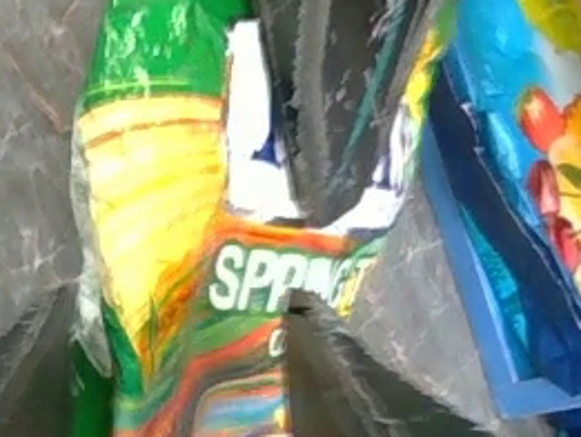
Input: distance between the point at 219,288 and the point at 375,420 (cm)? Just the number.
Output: 6.1
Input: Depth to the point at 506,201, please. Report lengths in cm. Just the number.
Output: 34.2
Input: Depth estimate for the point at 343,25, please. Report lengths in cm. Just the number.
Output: 15.1
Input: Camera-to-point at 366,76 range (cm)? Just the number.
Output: 15.9
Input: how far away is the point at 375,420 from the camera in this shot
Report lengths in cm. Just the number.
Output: 9.3
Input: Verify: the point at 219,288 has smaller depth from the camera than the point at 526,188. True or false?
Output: True.
